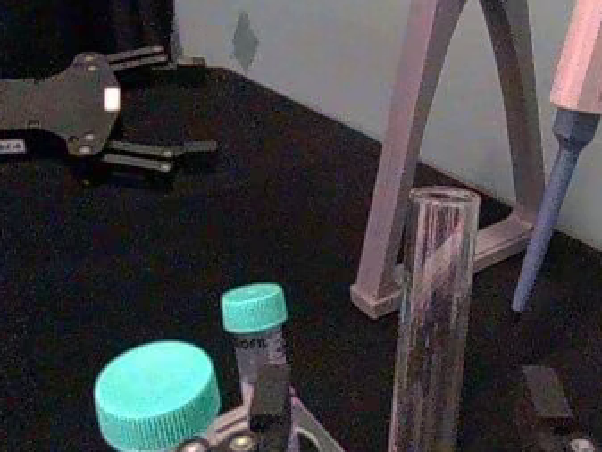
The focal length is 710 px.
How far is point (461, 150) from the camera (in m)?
0.60
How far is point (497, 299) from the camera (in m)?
0.45
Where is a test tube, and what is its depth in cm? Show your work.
Location: (443, 213)
Endpoints: (397, 358), (463, 364)
Apparent size = sqrt((463 - 397)^2 + (364 - 358)^2) = 66 px
Actual size: about 1.7 cm
Depth = focal length * actual size / apparent size = 710 * 1.7 / 66 = 18.3 cm
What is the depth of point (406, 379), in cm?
18.6
